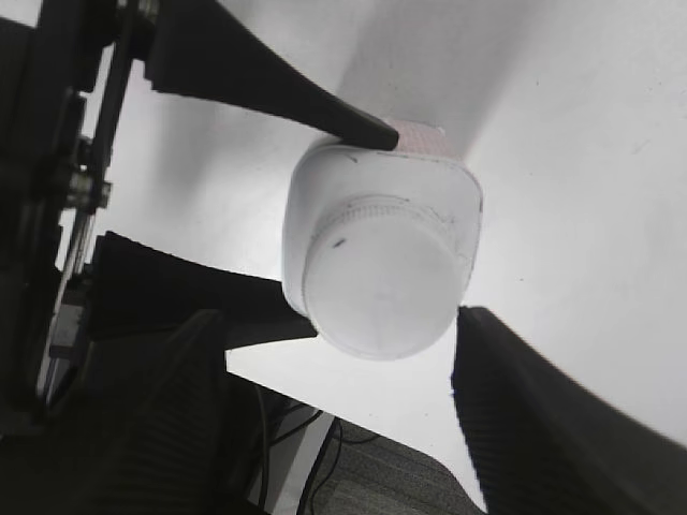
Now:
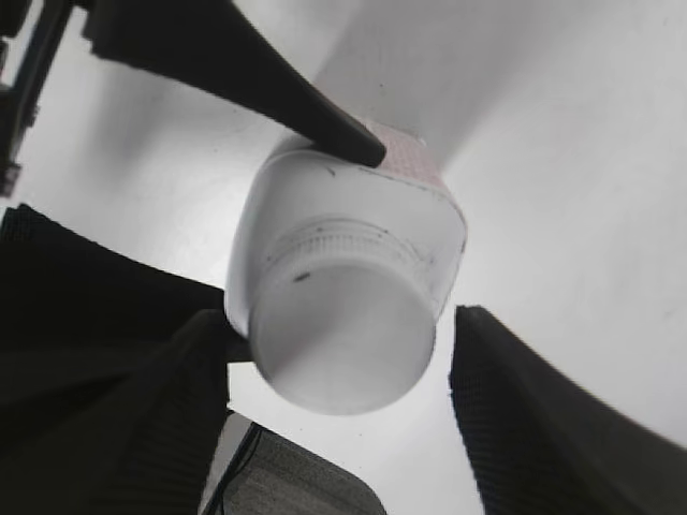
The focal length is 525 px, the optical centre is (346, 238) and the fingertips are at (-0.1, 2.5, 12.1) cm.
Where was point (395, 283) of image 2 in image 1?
[418, 238]
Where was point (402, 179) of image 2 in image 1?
[416, 156]
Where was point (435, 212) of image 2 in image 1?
[449, 180]
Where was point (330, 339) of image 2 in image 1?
[370, 292]
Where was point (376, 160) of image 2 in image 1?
[391, 144]
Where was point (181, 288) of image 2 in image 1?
[244, 280]
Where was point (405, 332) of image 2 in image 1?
[433, 279]
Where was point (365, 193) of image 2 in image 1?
[385, 172]
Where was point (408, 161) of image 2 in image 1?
[423, 143]
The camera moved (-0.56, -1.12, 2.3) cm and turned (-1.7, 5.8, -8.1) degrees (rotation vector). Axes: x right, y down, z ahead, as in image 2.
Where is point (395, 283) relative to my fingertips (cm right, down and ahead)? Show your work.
In image 1: (418, 238)
Lens distortion: small
Without the rotation = (418, 238) rotated by (1.7, -5.8, 8.1) degrees = (365, 229)
Shift in y = 229 − 283 = -54 px
Pixels from centre = 229 − 238 = -9 px
Depth = (focal length × move down − pixels from centre × move ahead) ÷ shift = (525 × (-1.12) − (-9) × 2.3) ÷ (-54) = (-588 − (-20.7)) ÷ (-54) = -567.3 ÷ (-54) = 10.5 cm
Right of the camera = (x − centre x) × depth ÷ focal length = (395 − 346) × 10.5 ÷ 525 = 1.0 cm
Down from the camera = (y − centre y) × depth ÷ focal length = (283 − 238) × 10.5 ÷ 525 = 0.9 cm
From the fingertips = (right, down, depth) − fingertips = (1.0, 0.9, 10.5) − (-0.1, 2.5, 12.1) = (1.1, -1.6, -1.6) cm
If I closed now, would that point be between the fingertips? no
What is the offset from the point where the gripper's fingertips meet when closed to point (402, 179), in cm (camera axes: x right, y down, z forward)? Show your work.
In image 1: (416, 156)
Lens distortion: small
Without the rotation = (416, 156) rotated by (1.7, -5.8, 8.1) degrees = (375, 148)
Shift in y = 148 − 179 = -31 px
Pixels from centre = 148 − 238 = -90 px
Depth = (focal length × move down − pixels from centre × move ahead) ÷ shift = (525 × (-1.12) − (-90) × 2.3) ÷ (-31) = (-588 − (-207)) ÷ (-31) = -381 ÷ (-31) = 12.3 cm
Right of the camera = (x − centre x) × depth ÷ focal length = (402 − 346) × 12.3 ÷ 525 = 1.3 cm
Down from the camera = (y − centre y) × depth ÷ focal length = (179 − 238) × 12.3 ÷ 525 = -1.4 cm
From the fingertips = (right, down, depth) − fingertips = (1.3, -1.4, 12.3) − (-0.1, 2.5, 12.1) = (1.4, -3.9, 0.2) cm
If I closed now, would that point be between the fingertips? no
